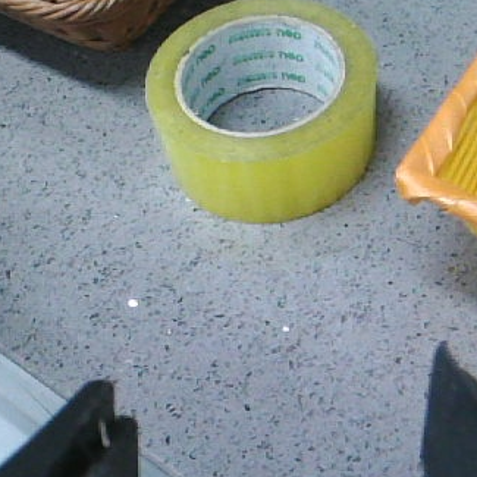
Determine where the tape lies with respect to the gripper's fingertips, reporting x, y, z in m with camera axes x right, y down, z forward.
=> (-0.008, -0.129, 0.264)
